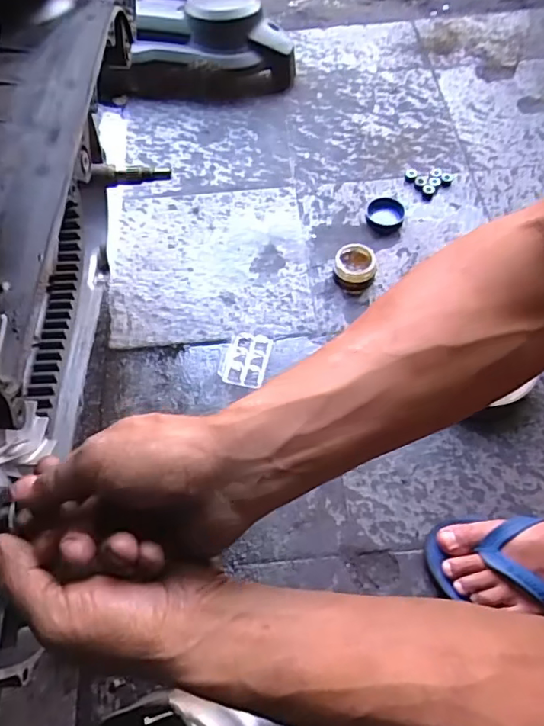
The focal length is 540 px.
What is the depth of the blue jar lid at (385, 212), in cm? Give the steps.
Edge pixels: (366, 212), (404, 212)
Real size ~ 6.1 cm
Size in the image = 404 - 366 = 38 px
Depth = focal length * real size / size in the image = 540 * 6.1 / 38 = 86.7 cm
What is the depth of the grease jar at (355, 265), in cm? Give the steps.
Edge pixels: (355, 243), (355, 292)
Real size ~ 7.2 cm
Size in the image = 292 - 243 = 49 px
Depth = focal length * real size / size in the image = 540 * 7.2 / 49 = 79.3 cm
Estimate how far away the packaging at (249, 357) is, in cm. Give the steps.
Edge pixels: (250, 333), (237, 386)
Real size ~ 7.5 cm
Size in the image = sqrt((250 - 237)**2 + (386 - 333)**2) = 55 px
Depth = focal length * real size / size in the image = 540 * 7.5 / 55 = 73.6 cm
